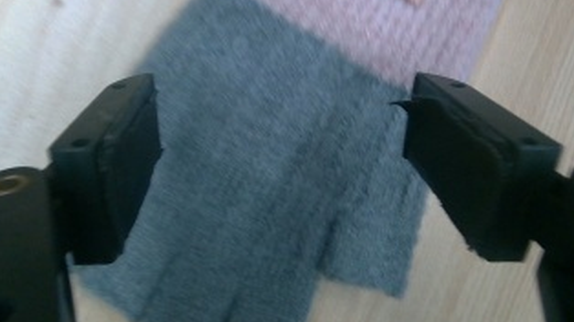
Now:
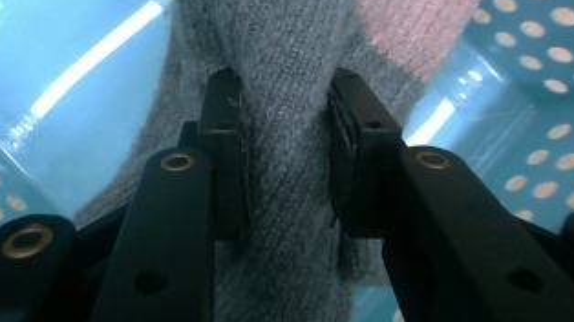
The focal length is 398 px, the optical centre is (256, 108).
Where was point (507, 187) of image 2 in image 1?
out of view
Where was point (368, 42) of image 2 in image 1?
moved
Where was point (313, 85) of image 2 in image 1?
moved
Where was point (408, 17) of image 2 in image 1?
moved
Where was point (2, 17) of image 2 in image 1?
out of view
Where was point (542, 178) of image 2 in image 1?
out of view
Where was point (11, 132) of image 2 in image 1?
out of view
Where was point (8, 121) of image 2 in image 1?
out of view
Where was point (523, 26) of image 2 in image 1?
out of view
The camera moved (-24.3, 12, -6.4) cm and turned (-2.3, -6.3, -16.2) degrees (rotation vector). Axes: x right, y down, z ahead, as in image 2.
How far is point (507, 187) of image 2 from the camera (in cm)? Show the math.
In image 1: out of view, so can't triangulate
Depth by eye ≈ 17.6 cm
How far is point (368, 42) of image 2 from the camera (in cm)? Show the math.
In image 1: it moved, so can't triangulate
Depth by eye ≈ 10.8 cm
